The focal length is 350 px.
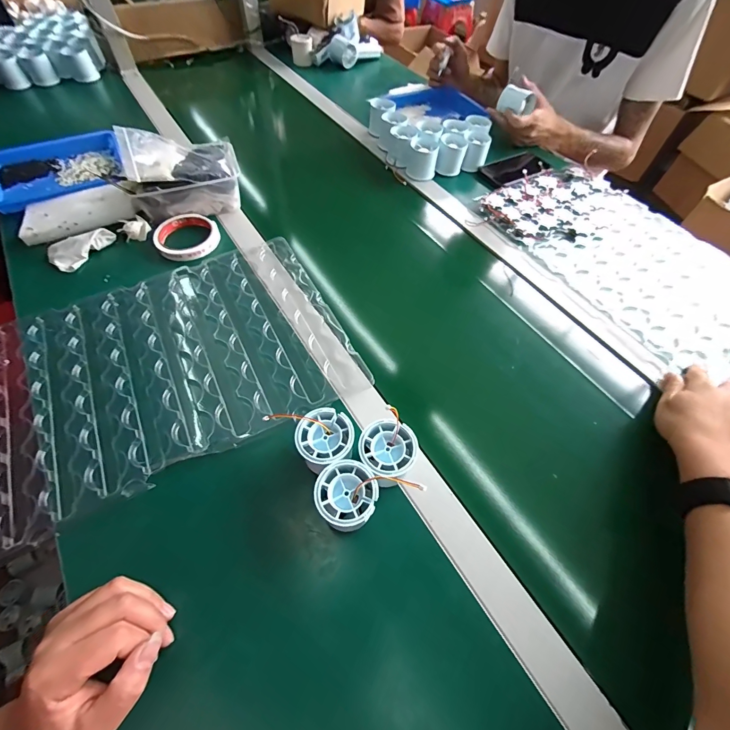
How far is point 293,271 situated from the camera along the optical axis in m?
0.524

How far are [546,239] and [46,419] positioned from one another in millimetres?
724

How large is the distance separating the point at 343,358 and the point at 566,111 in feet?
2.842

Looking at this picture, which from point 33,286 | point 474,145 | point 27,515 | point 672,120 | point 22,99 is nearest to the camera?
point 27,515

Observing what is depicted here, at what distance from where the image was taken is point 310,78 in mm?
972

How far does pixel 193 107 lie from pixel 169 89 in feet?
0.330

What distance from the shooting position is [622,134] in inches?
32.13

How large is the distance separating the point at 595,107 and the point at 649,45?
126 millimetres

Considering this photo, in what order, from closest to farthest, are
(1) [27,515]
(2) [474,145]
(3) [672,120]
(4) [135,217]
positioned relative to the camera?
(1) [27,515], (4) [135,217], (2) [474,145], (3) [672,120]

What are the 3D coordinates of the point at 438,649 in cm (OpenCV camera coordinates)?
(7.3, 28.2, 34.9)

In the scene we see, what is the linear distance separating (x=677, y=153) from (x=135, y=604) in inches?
105.63

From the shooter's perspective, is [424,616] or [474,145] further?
[474,145]

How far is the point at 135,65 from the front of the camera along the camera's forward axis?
0.846 metres

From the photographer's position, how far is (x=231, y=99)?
1.108 metres

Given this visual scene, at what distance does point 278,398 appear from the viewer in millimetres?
399

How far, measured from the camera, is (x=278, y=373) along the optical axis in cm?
41.5

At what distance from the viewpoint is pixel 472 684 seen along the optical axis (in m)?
0.323

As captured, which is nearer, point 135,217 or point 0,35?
point 135,217

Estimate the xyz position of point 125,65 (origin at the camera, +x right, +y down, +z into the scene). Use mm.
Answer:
(-568, -710, 836)

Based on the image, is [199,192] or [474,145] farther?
[474,145]

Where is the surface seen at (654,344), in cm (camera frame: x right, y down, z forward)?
(38.4, -2.7, 46.8)

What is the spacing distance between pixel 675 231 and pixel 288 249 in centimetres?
66.0

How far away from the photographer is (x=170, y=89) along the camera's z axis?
3.082 ft
